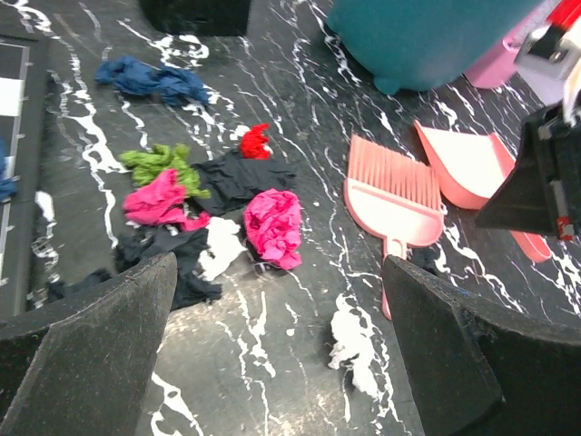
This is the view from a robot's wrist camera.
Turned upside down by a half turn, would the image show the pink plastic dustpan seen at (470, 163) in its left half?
yes
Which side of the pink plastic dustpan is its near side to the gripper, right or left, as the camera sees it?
left
